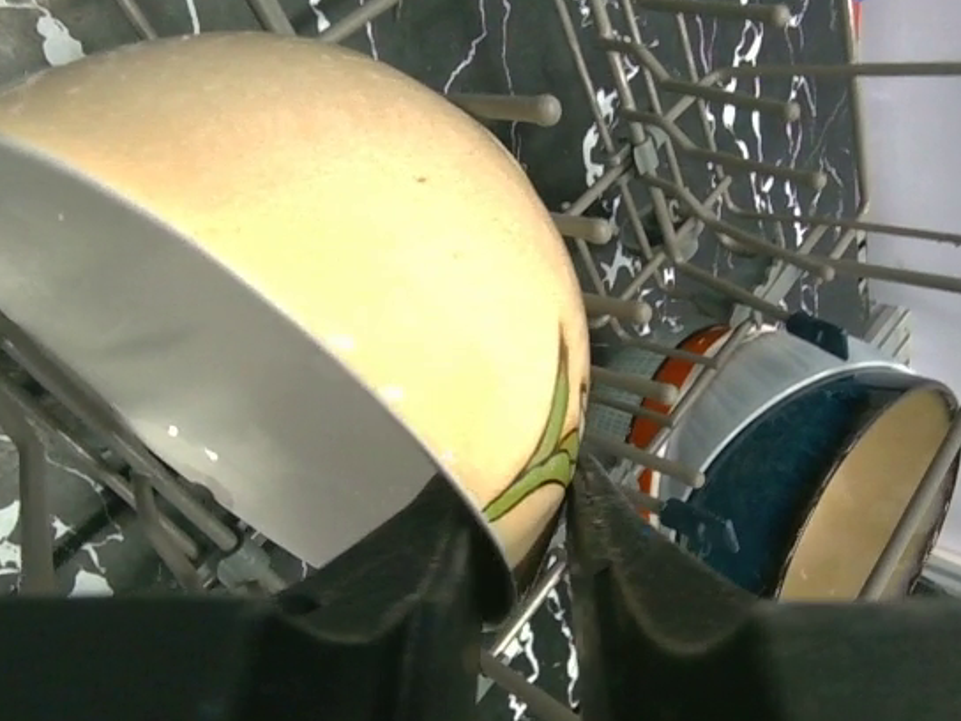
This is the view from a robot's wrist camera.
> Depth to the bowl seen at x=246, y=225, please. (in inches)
3.3 inches
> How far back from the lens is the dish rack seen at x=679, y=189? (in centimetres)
35.2 centimetres
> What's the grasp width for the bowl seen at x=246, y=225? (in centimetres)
9.0 centimetres
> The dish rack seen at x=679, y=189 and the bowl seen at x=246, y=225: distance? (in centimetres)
29.4 centimetres
